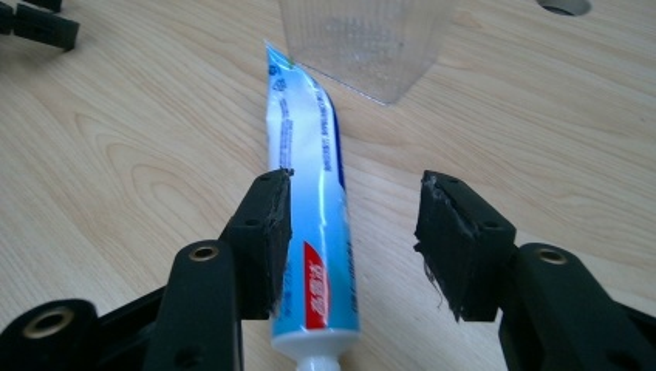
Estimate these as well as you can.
1. please estimate depth for the tube seen at column 316, row 232
Measure in millimeters. Roughly is fine. Answer in JSON.
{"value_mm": 148}
2. Pixel column 551, row 139 is how far from the camera? Measure in millimeters. Roughly is fine. Answer in JSON.
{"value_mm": 225}
3. Judge whether pixel column 242, row 30 lies more than 100 mm away from the camera. Answer in JSON.
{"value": true}
4. What is the distance between pixel column 611, row 238 and the tube seen at column 316, row 232, measured point to point? Measure in millimeters. Roughly is fine. Answer in JSON.
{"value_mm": 167}
5. Determine the distance from pixel column 576, row 173 to pixel column 242, row 30. Measure in millimeters. Roughly is fine. Answer in JSON.
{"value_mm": 283}
6. I want the one farther from the camera, pixel column 570, row 153 or pixel column 611, row 238. Answer in JSON.
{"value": "pixel column 570, row 153"}
